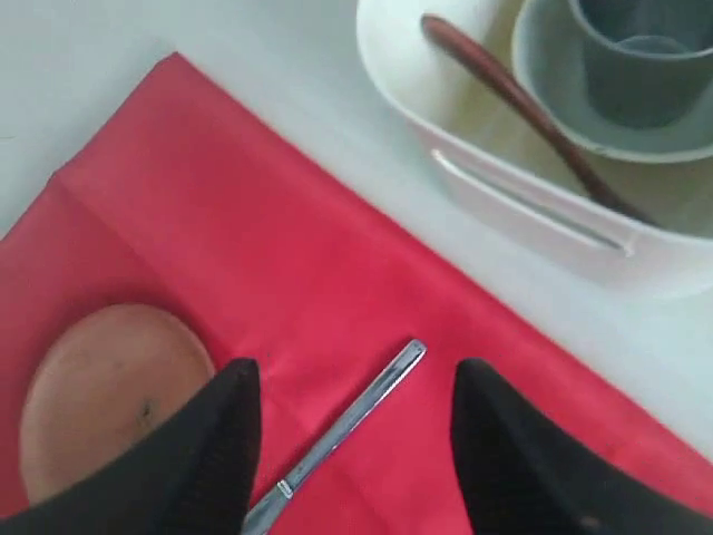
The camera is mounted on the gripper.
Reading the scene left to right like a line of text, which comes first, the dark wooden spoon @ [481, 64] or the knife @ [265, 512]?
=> the knife
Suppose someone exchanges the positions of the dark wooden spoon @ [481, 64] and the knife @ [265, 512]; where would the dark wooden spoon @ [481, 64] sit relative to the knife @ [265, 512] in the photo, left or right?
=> left
